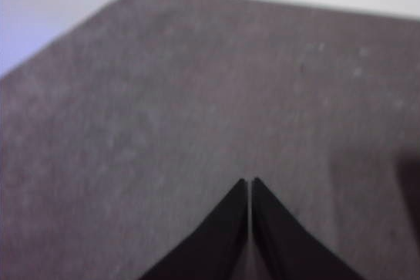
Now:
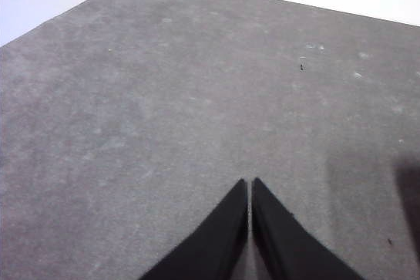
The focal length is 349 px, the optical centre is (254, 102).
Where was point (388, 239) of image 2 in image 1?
[391, 231]
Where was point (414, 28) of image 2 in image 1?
[413, 21]
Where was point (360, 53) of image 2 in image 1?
[359, 50]
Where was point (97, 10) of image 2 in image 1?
[102, 24]
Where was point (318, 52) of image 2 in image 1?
[318, 53]
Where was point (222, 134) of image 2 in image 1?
[228, 139]
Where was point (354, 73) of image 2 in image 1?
[353, 71]
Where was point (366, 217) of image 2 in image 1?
[369, 212]
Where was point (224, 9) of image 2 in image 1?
[224, 15]
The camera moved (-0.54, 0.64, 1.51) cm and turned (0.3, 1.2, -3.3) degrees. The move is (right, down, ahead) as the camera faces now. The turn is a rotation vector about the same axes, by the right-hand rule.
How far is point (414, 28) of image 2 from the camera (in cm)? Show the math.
Same point in image 1: (413, 21)
Lens distortion: small
With the camera's turn undone = (413, 21) rotated by (-0.3, -1.2, 3.3) degrees = (408, 33)
Shift in x = 408 - 414 = -6 px, too small to triangulate
Depth by eye ≈ 70.4 cm
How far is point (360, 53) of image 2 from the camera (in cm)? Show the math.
Same point in image 1: (359, 50)
Lens distortion: small
With the camera's turn undone = (359, 50) rotated by (-0.3, -1.2, 3.3) degrees = (354, 58)
Shift in x = 354 - 360 = -6 px, too small to triangulate
Depth by eye ≈ 55.6 cm
